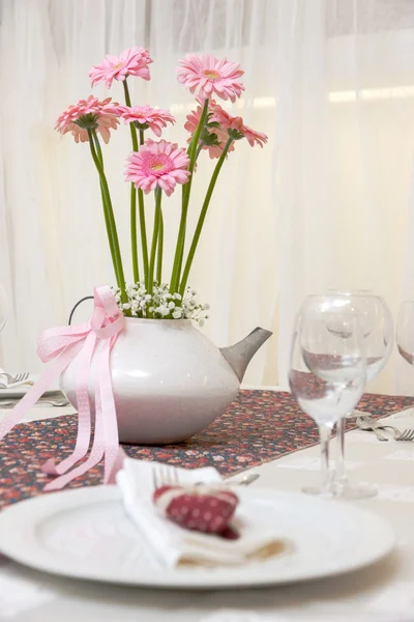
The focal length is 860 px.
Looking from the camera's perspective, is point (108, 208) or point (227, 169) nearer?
point (108, 208)

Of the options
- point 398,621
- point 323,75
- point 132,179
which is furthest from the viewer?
point 323,75

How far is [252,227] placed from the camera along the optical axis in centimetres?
321

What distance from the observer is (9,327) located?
368 centimetres

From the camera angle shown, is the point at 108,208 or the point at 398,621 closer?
the point at 398,621

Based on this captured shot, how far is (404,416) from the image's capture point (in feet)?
4.97

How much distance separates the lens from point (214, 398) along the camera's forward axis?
1138mm

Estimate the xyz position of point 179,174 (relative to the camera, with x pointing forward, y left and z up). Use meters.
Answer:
(1.12, 0.04, 0.18)

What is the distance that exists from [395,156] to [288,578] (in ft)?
8.61

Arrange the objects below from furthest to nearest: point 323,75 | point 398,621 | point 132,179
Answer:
point 323,75, point 132,179, point 398,621

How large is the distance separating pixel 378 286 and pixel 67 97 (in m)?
1.59

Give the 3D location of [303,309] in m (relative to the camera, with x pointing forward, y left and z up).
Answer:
(0.88, -0.10, 0.00)

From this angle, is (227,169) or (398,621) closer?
(398,621)

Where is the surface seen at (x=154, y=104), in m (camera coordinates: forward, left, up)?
(3.44, 0.21, 0.83)

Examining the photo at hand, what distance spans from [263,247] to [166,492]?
8.52 ft

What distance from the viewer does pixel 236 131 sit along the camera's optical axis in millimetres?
1246

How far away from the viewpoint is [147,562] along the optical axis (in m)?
0.59

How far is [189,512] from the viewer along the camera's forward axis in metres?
0.61

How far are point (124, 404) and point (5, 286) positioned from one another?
2.70 metres

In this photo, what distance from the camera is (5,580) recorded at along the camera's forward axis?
23.9 inches

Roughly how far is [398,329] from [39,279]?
2.45 metres

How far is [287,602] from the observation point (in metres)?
0.57

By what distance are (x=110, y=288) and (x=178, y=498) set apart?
570mm
